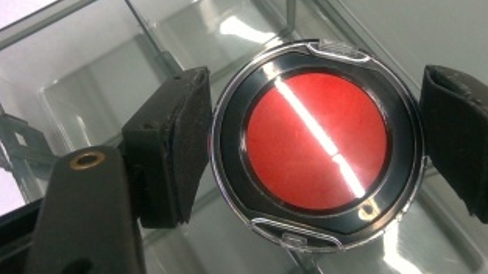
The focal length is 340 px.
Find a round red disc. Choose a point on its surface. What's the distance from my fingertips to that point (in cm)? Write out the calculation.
Where the fingertips would meet: pixel (317, 117), depth ≈ 11.2 cm
Round red disc: pixel (315, 133), depth ≈ 8.7 cm
Forward = object depth - fingertip depth = 8.7 - 11.2 = -2.5 cm
Right of the fingertips ≈ -0.3 cm
Down from the fingertips ≈ 0.2 cm
Total distance = sqrt(forward^2 + right^2 + down^2) = sqrt((-2.5)^2 + (-0.3)^2 + 0.2^2) = 2.5 cm
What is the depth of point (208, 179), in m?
0.157
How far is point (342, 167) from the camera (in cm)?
8.4
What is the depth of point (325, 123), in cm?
8.7
